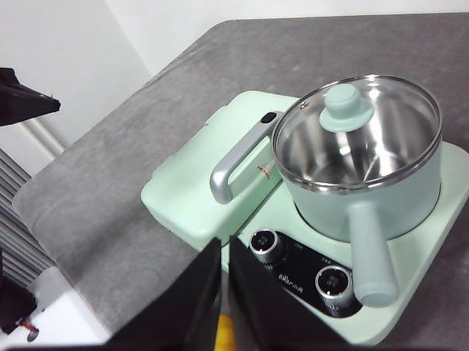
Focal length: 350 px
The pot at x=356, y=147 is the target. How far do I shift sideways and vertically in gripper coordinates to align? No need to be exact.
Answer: The alignment correction needed for the pot at x=356, y=147 in gripper coordinates is 13 cm to the right and 4 cm down.
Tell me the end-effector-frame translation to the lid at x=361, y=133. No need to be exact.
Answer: Move 13 cm to the right, 2 cm down and 22 cm forward.
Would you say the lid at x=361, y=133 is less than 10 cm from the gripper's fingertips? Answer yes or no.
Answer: no
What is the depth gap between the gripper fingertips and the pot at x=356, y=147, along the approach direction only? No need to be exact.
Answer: Approximately 22 cm.
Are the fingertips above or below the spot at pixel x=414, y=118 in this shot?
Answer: The fingertips appear below the spot at pixel x=414, y=118 in the shot.
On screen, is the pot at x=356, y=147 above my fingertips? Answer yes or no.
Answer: Yes.
